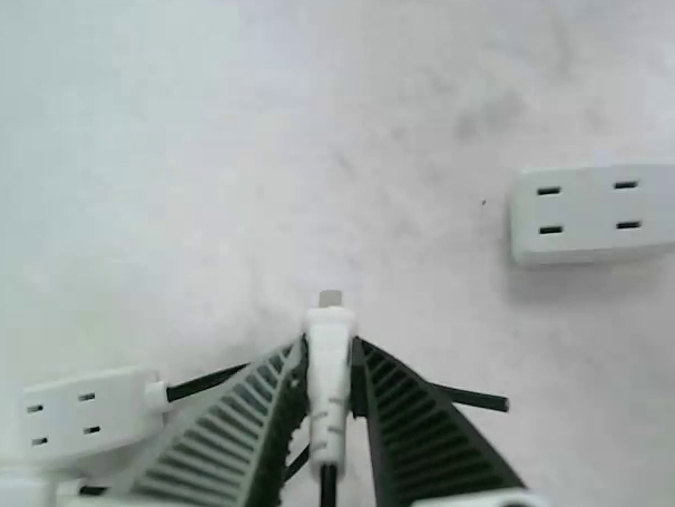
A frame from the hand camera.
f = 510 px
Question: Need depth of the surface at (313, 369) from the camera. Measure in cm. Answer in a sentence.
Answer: In camera coordinates, the surface at (313, 369) has a depth of 12.6 cm.

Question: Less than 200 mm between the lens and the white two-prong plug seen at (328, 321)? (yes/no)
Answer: Yes

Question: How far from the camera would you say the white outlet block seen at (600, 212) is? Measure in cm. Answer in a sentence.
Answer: In camera coordinates, the white outlet block seen at (600, 212) has a depth of 15.4 cm.

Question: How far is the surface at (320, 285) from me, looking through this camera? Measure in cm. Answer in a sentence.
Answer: The surface at (320, 285) is at a depth of 17.3 cm.

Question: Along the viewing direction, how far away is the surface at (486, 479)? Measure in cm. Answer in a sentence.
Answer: The surface at (486, 479) lies at roughly 8.4 cm from the camera.

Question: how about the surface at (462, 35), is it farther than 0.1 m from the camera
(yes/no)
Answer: Yes

